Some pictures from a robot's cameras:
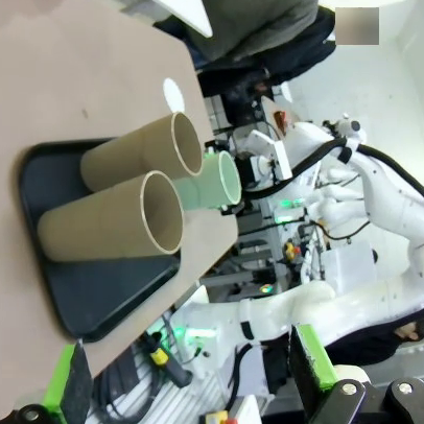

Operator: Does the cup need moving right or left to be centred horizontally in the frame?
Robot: right
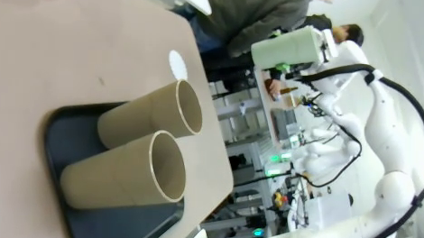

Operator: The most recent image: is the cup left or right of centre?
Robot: left
